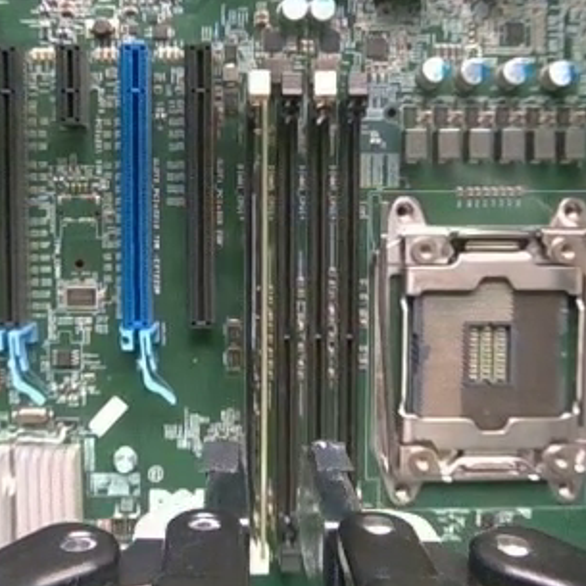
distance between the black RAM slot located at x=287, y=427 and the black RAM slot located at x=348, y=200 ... 7.7 cm
